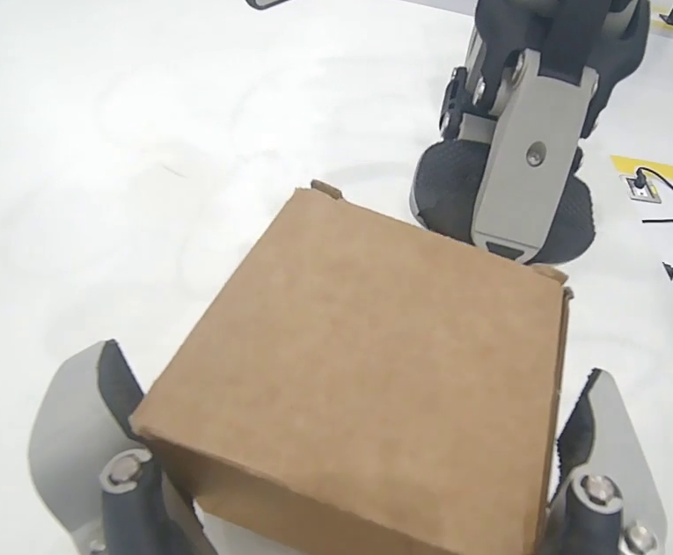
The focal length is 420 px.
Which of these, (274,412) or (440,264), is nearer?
(274,412)

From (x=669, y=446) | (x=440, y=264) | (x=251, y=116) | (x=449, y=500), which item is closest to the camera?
(x=449, y=500)

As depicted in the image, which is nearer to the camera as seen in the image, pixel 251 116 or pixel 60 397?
pixel 60 397

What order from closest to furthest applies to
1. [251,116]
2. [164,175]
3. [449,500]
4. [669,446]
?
[449,500]
[669,446]
[164,175]
[251,116]

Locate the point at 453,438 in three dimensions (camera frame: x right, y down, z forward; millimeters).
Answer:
(24, 33, 81)

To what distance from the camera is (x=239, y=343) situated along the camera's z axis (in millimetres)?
93

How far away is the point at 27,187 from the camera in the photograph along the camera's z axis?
0.786ft

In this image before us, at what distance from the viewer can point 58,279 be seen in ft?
0.657

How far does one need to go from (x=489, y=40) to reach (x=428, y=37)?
1.110 ft

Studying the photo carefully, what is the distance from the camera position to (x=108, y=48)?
348 mm

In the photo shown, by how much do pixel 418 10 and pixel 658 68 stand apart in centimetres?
230.1

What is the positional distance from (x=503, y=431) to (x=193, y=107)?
294mm

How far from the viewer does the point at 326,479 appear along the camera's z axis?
74 millimetres

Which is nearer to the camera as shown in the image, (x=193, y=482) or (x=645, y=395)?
(x=193, y=482)

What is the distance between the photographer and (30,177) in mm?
245

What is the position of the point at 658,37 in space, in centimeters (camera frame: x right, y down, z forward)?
(179.1, -135.5, 235.3)

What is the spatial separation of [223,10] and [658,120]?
1.938 m

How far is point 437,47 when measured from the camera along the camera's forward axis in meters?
0.413

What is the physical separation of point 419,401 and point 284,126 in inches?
9.96

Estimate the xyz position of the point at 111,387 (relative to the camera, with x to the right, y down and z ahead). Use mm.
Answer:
(-48, 23, 89)

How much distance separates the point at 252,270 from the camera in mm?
110

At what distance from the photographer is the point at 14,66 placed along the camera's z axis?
0.322 m

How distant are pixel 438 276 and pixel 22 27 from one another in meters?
0.419
